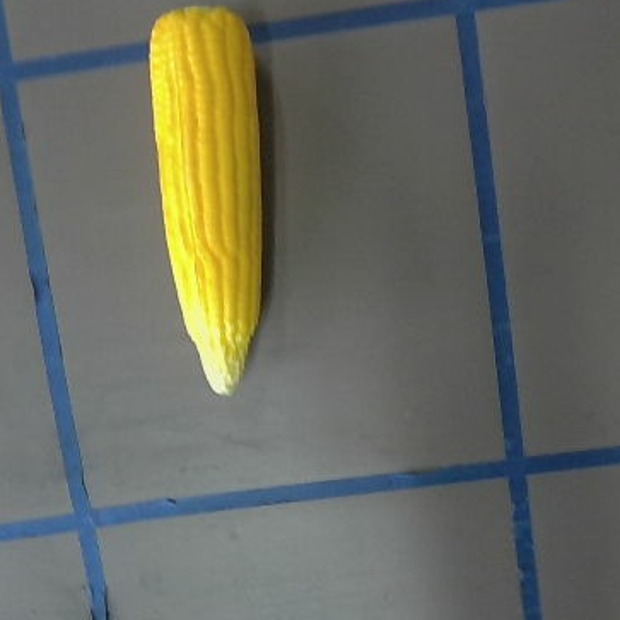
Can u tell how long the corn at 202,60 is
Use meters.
0.192 meters.

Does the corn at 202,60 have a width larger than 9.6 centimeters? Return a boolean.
False

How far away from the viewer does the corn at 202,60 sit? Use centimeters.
Its depth is about 38.1 centimeters.

